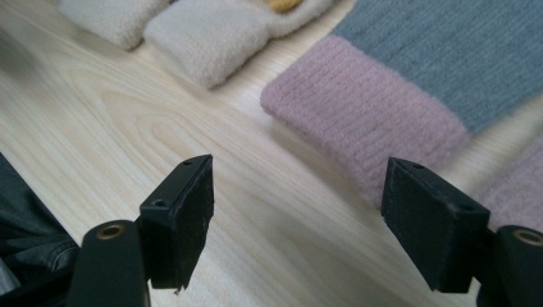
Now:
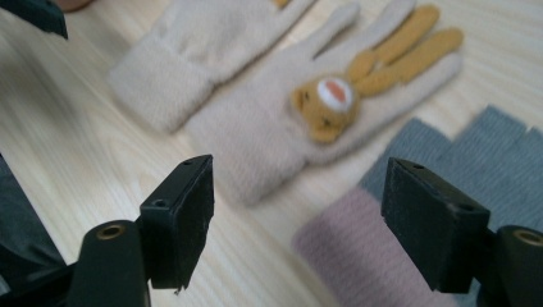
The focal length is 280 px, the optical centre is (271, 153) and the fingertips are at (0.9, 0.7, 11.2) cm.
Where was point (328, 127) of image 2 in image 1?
out of view
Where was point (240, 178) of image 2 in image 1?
[199, 53]
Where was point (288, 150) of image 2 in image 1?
[249, 21]
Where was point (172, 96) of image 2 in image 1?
[126, 7]
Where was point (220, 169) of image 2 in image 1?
[180, 52]
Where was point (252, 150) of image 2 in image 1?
[210, 27]
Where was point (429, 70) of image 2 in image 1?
out of view
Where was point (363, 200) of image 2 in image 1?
[332, 42]
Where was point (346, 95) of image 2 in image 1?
out of view
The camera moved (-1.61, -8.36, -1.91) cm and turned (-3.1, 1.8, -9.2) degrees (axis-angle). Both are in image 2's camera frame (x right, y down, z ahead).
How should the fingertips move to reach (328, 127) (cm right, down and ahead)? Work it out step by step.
In image 1: out of view, so can't triangulate
Depth by eye ≈ 17.3 cm
Right of the camera = (x − centre x) × depth ÷ focal length = (328 − 271) × 17.3 ÷ 280 = 3.5 cm
Down from the camera = (y − centre y) × depth ÷ focal length = (127 − 153) × 17.3 ÷ 280 = -1.6 cm
From the fingertips = (right, down, depth) − fingertips = (3.5, -1.6, 17.3) − (0.9, 0.7, 11.2) = (2.6, -2.3, 6.1) cm
Would the fingertips close on that exact spot? no
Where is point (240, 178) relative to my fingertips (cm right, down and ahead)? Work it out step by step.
In image 1: (199, 53)
Lens distortion: small
Without the rotation = (199, 53) rotated by (3.1, -1.8, 9.2) degrees = (207, 23)
Shift in y = 23 − 178 = -155 px
Pixels from centre = 23 − 153 = -130 px
Depth = (focal length × move down − pixels from centre × move ahead) ÷ shift = (280 × (-8.36) − (-130) × (-1.91)) ÷ (-155) = (-2340.8 − 248.3) ÷ (-155) = -2589.1 ÷ (-155) = 16.7 cm
Right of the camera = (x − centre x) × depth ÷ focal length = (240 − 271) × 16.7 ÷ 280 = -1.8 cm
Down from the camera = (y − centre y) × depth ÷ focal length = (178 − 153) × 16.7 ÷ 280 = 1.5 cm
From the fingertips = (right, down, depth) − fingertips = (-1.8, 1.5, 16.7) − (0.9, 0.7, 11.2) = (-2.7, 0.8, 5.5) cm
Would the fingertips close on that exact spot? no
